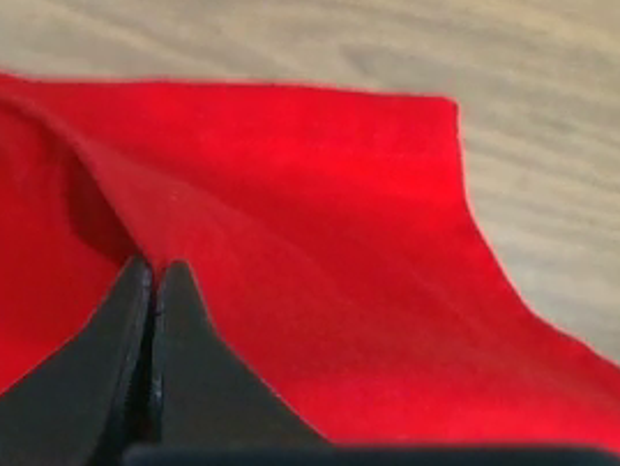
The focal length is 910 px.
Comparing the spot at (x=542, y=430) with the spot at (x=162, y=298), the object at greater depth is the spot at (x=542, y=430).
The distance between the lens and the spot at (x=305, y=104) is 281 millimeters.
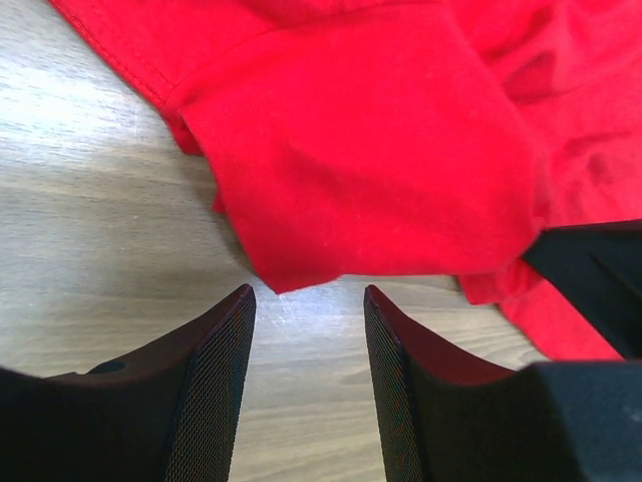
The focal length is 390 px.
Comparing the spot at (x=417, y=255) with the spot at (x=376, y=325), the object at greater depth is the spot at (x=417, y=255).
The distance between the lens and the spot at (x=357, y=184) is 155 millimeters.
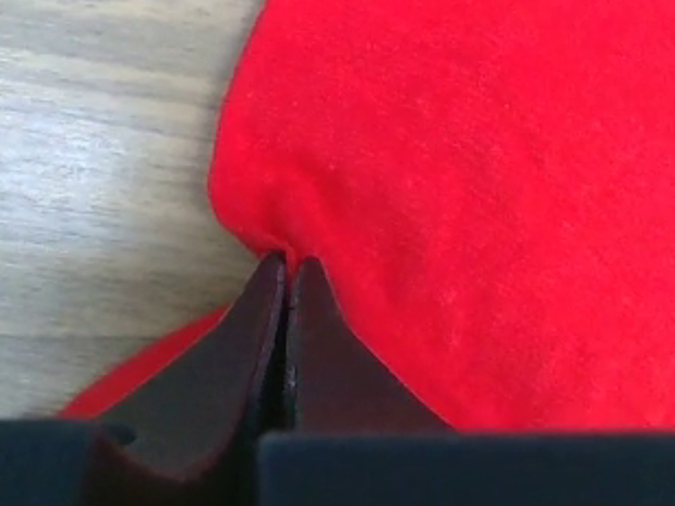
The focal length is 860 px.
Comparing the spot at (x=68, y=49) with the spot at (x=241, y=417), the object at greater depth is the spot at (x=68, y=49).
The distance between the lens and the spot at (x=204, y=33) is 151 millimeters.
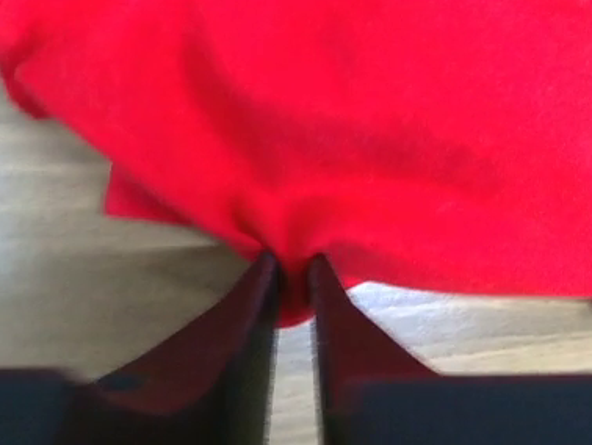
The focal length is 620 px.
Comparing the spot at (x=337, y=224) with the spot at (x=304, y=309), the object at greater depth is the spot at (x=337, y=224).
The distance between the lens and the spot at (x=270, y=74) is 129 millimeters.
